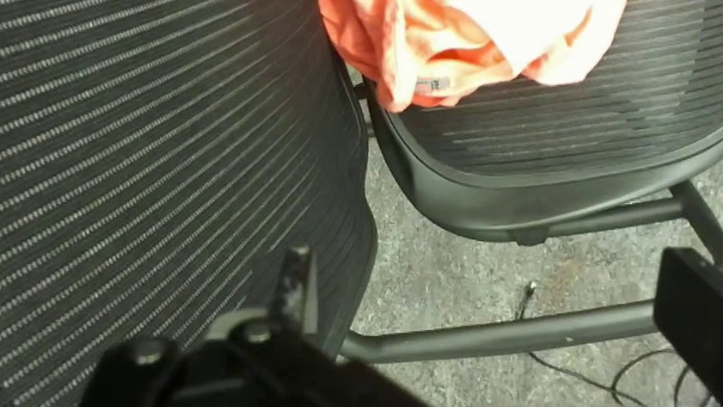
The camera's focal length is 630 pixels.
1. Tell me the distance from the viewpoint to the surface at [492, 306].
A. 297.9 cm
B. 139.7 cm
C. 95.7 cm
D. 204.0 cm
B.
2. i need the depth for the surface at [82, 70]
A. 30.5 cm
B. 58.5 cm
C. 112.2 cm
A.
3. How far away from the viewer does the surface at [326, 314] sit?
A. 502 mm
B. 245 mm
A.
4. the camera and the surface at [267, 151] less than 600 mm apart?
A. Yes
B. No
A.
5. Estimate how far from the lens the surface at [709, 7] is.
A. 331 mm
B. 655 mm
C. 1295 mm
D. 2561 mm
B.
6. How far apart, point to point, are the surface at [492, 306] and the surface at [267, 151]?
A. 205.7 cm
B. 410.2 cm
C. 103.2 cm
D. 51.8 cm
C.
